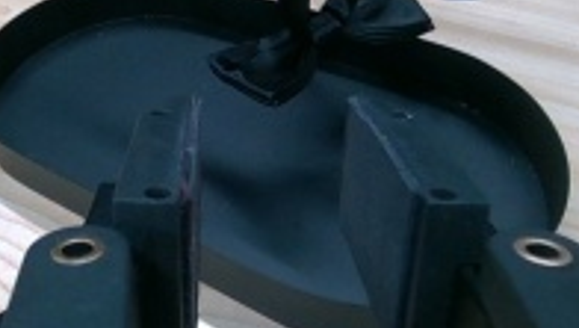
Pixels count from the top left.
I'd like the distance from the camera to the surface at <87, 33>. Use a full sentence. In this image, the depth of the surface at <87, 33> is roughly 15.2in.
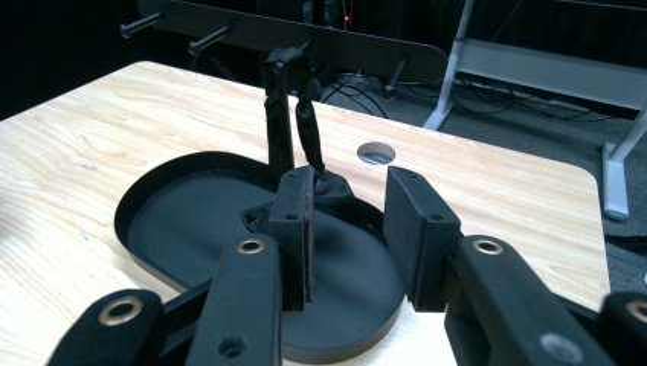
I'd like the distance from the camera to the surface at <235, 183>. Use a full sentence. In this image, the depth of the surface at <235, 183> is roughly 15.3in.
